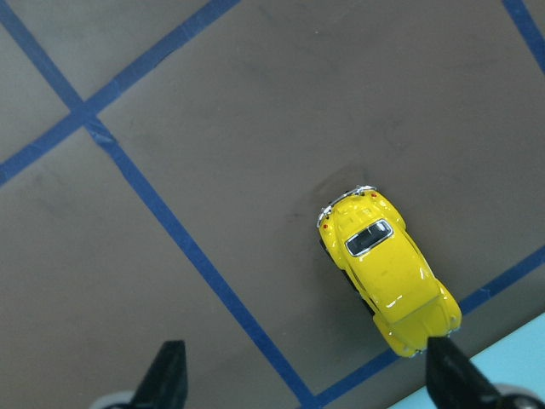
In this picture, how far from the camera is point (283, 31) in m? 0.227 m.
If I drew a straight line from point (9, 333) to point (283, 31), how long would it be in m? 0.260 m.
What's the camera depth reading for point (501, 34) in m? 0.228 m.
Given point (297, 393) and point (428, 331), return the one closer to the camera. Point (428, 331).
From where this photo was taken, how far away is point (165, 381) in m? 0.118 m.
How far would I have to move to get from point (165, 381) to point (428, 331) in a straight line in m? 0.165 m.
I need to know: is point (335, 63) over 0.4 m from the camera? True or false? False.
